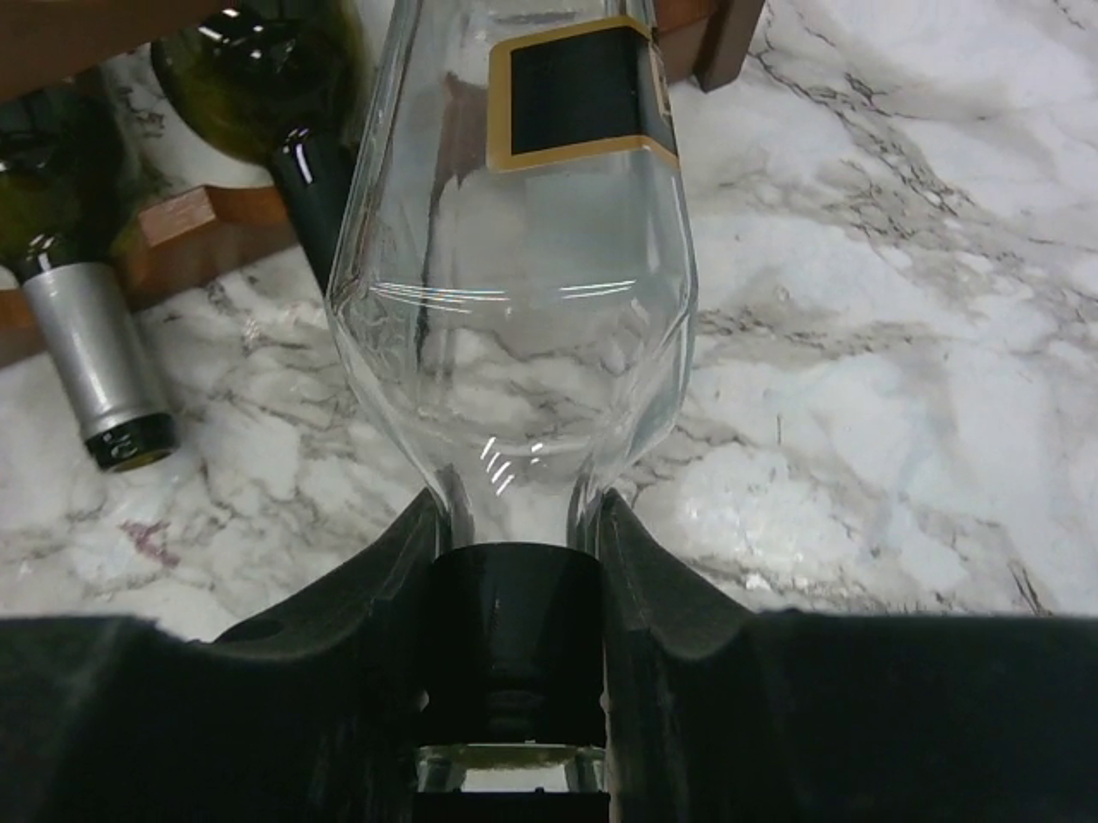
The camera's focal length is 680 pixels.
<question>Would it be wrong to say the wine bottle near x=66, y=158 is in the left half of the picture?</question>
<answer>no</answer>
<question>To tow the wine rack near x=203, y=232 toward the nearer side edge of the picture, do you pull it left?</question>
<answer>yes</answer>
